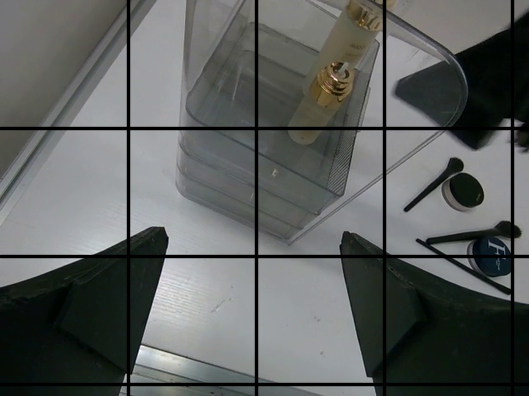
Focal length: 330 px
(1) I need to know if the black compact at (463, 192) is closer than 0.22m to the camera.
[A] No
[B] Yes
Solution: [A] No
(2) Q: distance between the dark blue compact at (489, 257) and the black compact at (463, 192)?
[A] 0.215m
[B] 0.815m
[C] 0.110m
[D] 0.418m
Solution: [C] 0.110m
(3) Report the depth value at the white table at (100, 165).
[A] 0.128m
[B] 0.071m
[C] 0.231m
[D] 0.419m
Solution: [D] 0.419m
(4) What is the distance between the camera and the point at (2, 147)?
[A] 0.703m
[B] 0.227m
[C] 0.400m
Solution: [C] 0.400m
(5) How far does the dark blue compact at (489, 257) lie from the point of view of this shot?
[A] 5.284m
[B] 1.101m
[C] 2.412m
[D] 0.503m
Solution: [D] 0.503m
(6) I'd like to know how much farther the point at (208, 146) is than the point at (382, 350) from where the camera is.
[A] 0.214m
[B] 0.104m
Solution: [A] 0.214m
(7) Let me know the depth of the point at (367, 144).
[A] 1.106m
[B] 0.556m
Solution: [B] 0.556m
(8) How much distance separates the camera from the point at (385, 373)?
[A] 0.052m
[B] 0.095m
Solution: [B] 0.095m
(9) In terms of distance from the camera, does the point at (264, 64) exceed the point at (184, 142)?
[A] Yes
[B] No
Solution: [A] Yes
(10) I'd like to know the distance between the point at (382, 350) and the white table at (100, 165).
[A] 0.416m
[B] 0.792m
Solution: [A] 0.416m
